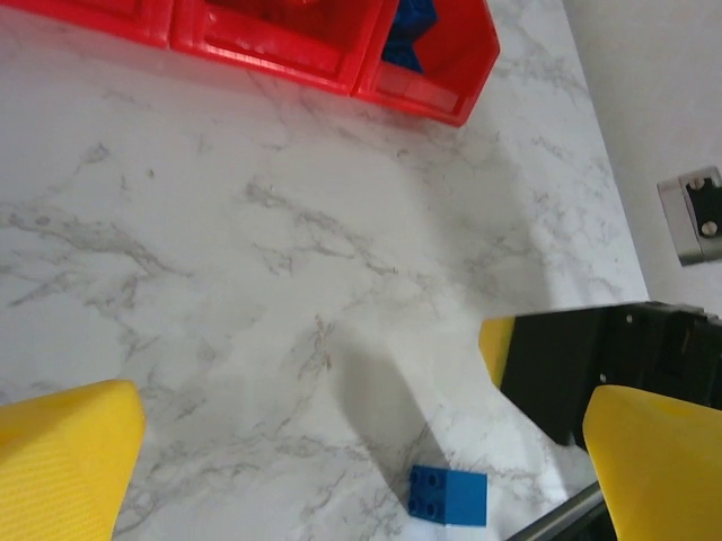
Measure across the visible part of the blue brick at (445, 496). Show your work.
Real size ≈ 4.9 cm
Edges: (409, 492), (486, 502)
Apparent size = sqrt((486 - 409)^2 + (502 - 492)^2) = 78 px
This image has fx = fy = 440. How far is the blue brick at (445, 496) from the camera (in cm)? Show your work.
Depth = focal length * real size / apparent size = 440 * 4.9 / 78 = 27.6 cm
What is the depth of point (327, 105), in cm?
33.2
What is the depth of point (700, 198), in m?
0.185
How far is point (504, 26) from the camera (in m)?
0.543
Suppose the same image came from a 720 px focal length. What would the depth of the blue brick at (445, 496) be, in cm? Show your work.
Depth = focal length * real size / apparent size = 720 * 4.9 / 78 = 45.2 cm
